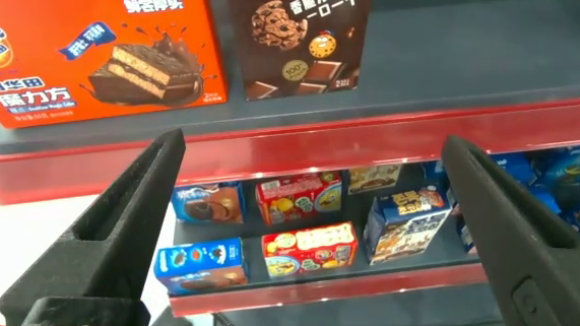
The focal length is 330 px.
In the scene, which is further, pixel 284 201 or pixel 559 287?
pixel 284 201

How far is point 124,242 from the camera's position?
0.080 meters

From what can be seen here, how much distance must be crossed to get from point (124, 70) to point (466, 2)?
0.342 m

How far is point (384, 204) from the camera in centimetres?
48.7

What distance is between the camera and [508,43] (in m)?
0.306

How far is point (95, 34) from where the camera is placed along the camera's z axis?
200mm

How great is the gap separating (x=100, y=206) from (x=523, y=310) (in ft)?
0.359

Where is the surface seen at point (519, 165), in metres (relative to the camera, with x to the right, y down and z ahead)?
(0.390, 0.003, 0.562)

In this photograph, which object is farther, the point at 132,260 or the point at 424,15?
the point at 424,15

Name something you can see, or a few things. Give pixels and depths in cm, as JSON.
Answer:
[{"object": "brown cookie box", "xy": [302, 31], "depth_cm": 21.5}, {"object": "orange cake box", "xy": [94, 46], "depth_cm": 20.6}]

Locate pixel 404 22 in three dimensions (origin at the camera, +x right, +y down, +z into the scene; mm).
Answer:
(113, -138, 326)

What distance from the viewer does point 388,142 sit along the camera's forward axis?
25.7 cm

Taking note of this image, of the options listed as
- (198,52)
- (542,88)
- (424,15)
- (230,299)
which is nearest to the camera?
(198,52)

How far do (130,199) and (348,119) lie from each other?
0.609ft

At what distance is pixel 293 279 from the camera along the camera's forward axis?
0.569 meters

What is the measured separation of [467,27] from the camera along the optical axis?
0.321m

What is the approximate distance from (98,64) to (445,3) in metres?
0.336

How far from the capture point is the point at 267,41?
0.711 ft
